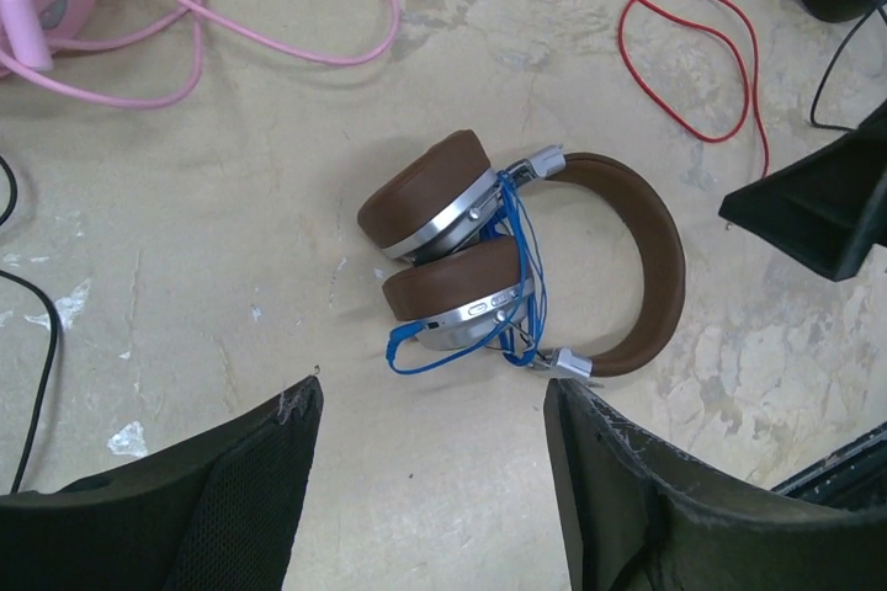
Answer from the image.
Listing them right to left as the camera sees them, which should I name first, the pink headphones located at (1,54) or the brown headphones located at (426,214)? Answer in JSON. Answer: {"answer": "the brown headphones"}
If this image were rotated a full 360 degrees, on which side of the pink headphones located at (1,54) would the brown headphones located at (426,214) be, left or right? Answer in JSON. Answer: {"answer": "right"}
